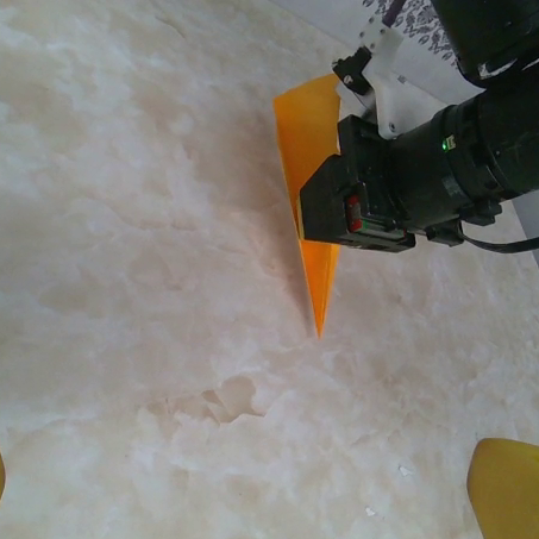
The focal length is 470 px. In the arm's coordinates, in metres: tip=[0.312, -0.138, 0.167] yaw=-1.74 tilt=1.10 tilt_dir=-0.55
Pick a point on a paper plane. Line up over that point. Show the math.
Paper plane: pixel (321, 280)
Where the gripper would land: (25, 508)
Gap right in the image ≈ 0.166 m
Gap up in the image ≈ 0.159 m
Image right, in the arm's axes = (cos(yaw), sin(yaw)) = (cos(-1.74), sin(-1.74)) = (-0.168, -0.986)
Image up, in the arm's axes = (-sin(yaw), cos(yaw)) = (0.986, -0.168)
Move = gap right × image right + gap up × image up = 0.166 × (-0.168, -0.986) + 0.159 × (0.986, -0.168) = (0.129, -0.190) m
Goal = tip + move = (0.312, -0.138) + (0.129, -0.190) = (0.441, -0.328) m
Length of the move = √(0.129² + (-0.190)²) = 0.230 m
Lined up to begin with (within 0.02 m)? 0.230 ≥ 0.02, so no
